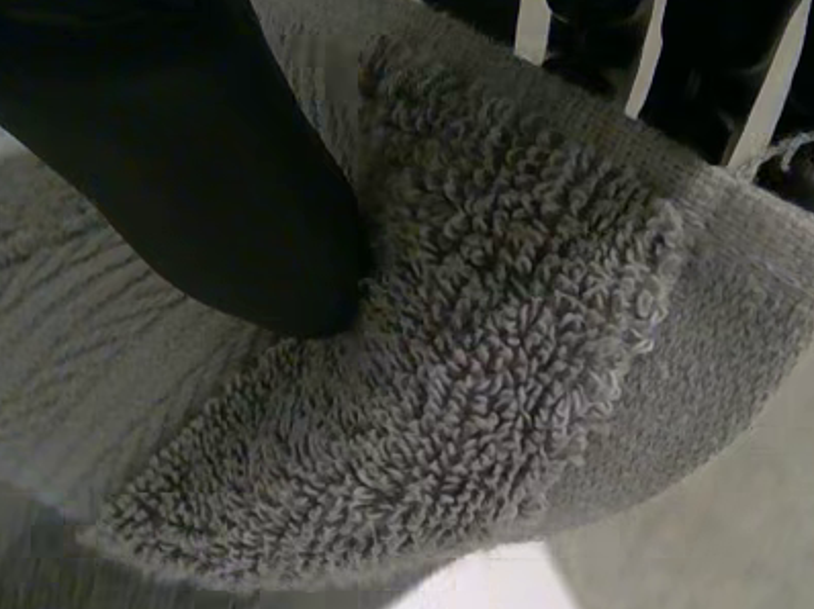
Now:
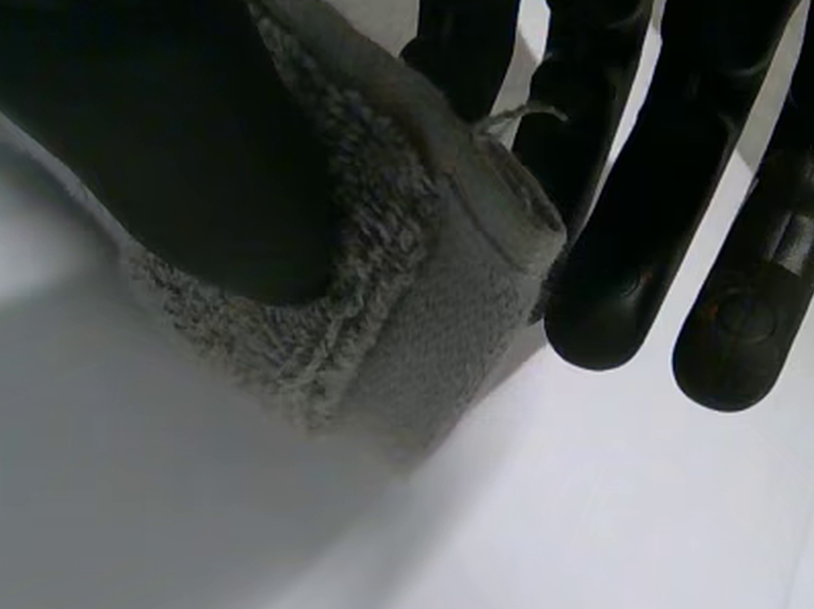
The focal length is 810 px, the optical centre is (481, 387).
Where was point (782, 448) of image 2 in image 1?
out of view
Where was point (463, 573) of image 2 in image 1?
out of view
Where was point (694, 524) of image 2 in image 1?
out of view
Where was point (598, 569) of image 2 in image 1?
out of view
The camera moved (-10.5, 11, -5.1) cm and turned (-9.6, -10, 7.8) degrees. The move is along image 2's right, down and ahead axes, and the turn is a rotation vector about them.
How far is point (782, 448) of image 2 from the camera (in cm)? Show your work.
Match in image 1: out of view, so can't triangulate
Depth ≈ 43.5 cm
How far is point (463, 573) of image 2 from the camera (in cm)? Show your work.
Match in image 1: out of view, so can't triangulate
Depth ≈ 23.0 cm
